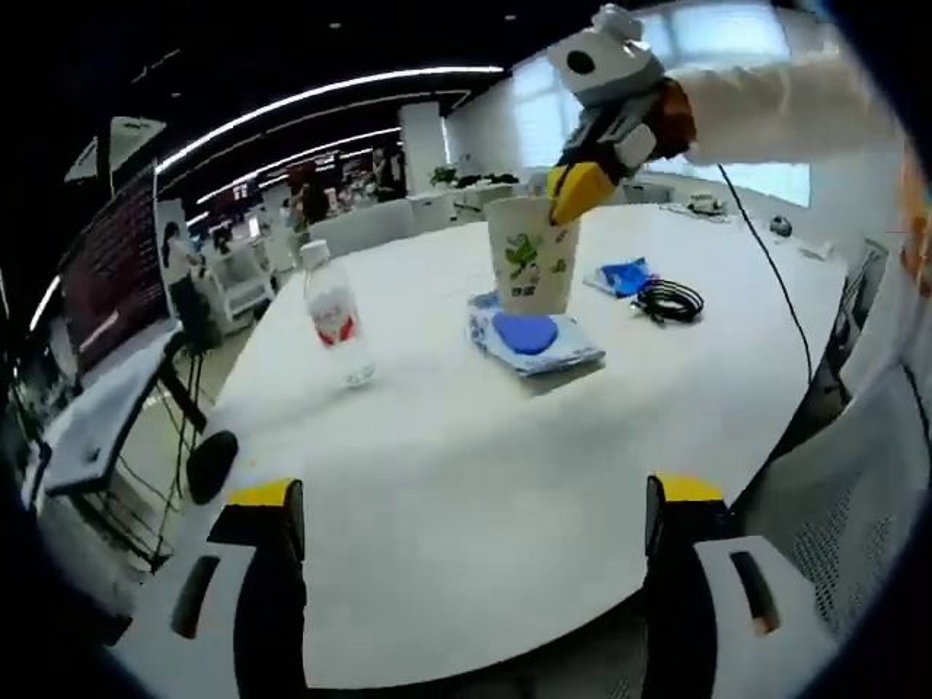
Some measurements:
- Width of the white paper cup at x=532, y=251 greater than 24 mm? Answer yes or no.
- yes
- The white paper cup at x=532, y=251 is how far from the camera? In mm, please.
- 198 mm
